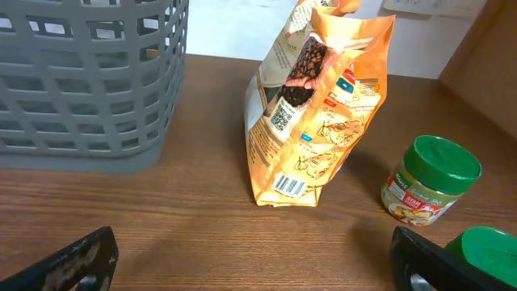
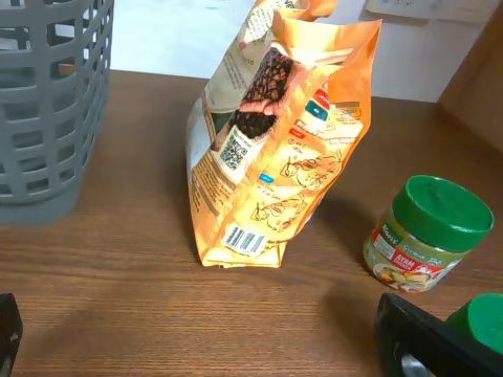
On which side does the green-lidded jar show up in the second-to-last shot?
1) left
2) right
2
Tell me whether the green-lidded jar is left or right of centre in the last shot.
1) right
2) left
1
